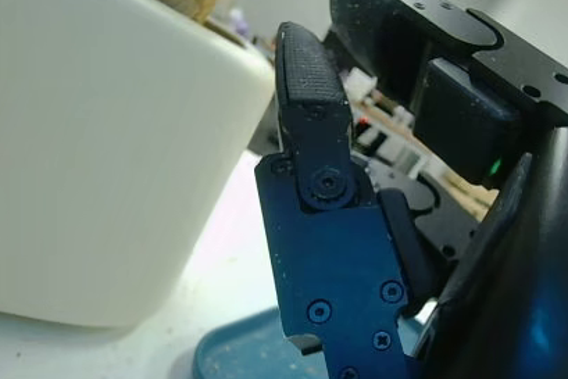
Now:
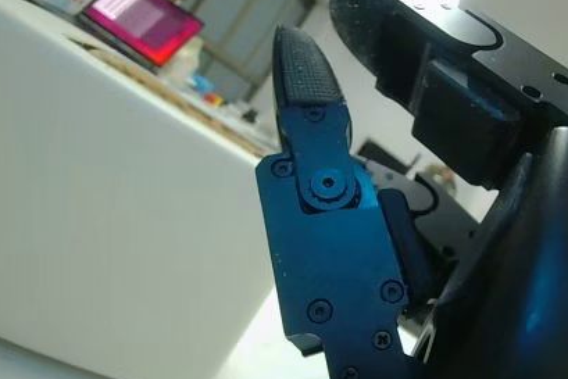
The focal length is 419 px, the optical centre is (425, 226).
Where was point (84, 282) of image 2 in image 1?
out of view
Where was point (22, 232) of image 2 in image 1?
out of view
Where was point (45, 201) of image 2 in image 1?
out of view
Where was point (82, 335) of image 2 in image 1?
out of view
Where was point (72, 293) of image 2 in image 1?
out of view
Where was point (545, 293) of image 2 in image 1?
on the gripper
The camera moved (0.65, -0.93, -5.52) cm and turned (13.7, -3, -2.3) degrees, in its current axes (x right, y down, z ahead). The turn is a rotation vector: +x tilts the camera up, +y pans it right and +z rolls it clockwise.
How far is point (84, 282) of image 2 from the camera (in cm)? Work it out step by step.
In image 1: out of view, so can't triangulate
Depth ~ 23.0 cm
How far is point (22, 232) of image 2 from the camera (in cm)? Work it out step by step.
In image 1: out of view, so can't triangulate
Depth ~ 21.1 cm
